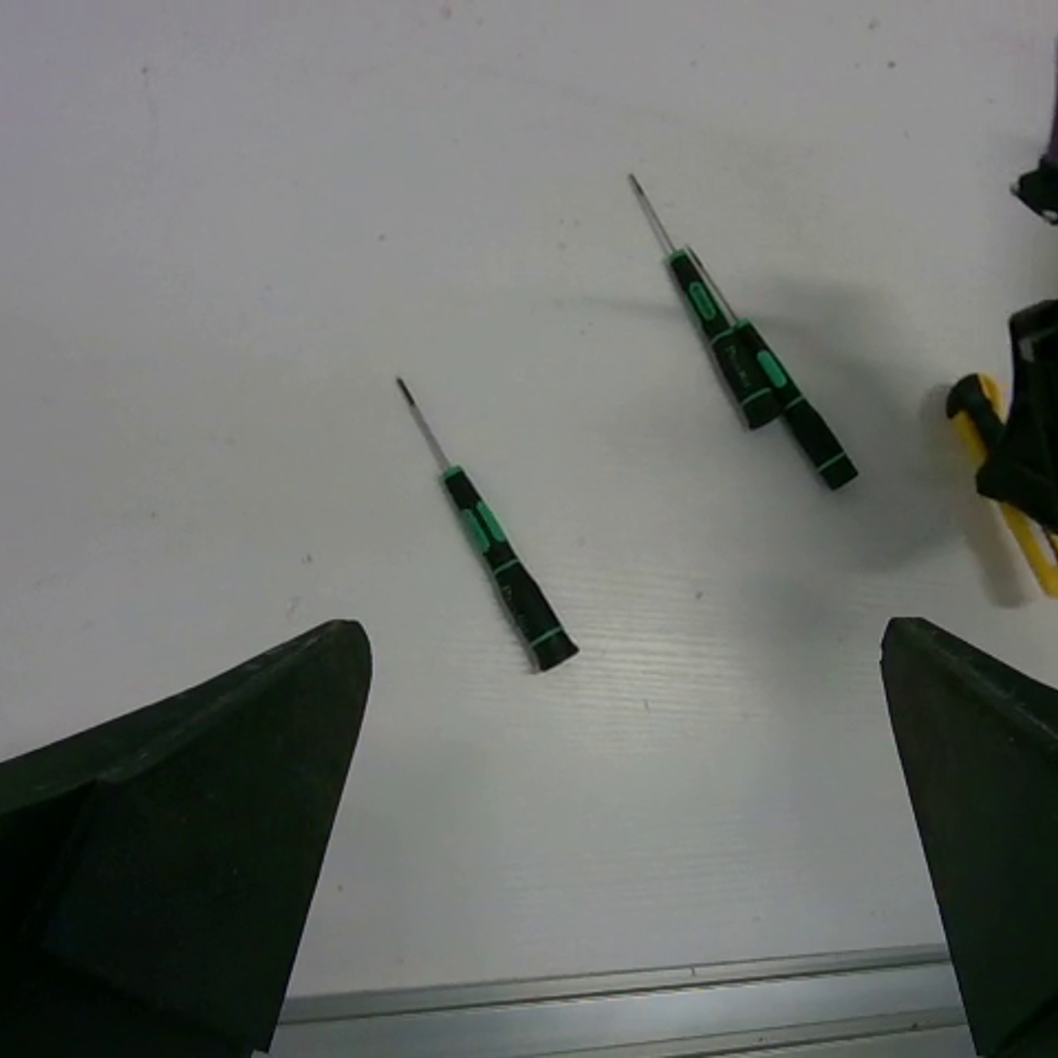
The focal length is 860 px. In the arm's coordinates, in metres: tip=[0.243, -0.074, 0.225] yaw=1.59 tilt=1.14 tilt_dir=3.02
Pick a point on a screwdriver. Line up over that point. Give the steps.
Screwdriver: pixel (492, 563)
Spot straight below the gripper: (484, 703)
Error right in the picture ≈ 0.000 m
Error up in the picture ≈ 0.058 m
Picture right, in the arm's axes = (cos(yaw), sin(yaw)) = (cos(1.59), sin(1.59)) = (-0.019, 1.000)
Picture up, in the arm's axes = (-sin(yaw), cos(yaw)) = (-1.000, -0.019)
Move = error right * picture right + error up * picture up = 0.000 * (-0.019, 1.000) + 0.058 * (-1.000, -0.019) = (-0.058, -0.001) m
Goal = tip + move = (0.243, -0.074) + (-0.058, -0.001) = (0.185, -0.075) m
Distance to move = sqrt((-0.058)^2 + (-0.001)^2) = 0.058 m
Already lined up (within 0.02 m)? 0.058 >= 0.02, so no
